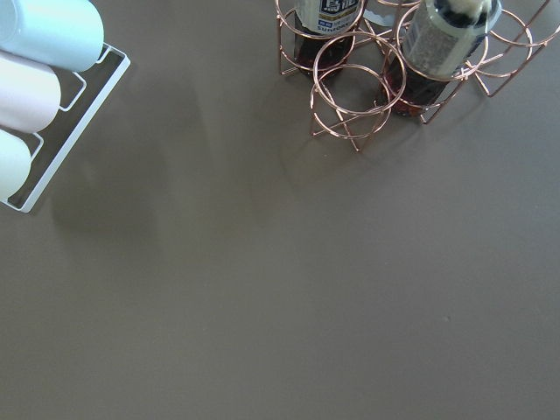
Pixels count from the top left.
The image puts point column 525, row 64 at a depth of 478mm.
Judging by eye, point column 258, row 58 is 510mm from the camera.
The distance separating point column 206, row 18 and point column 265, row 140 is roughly 184mm.
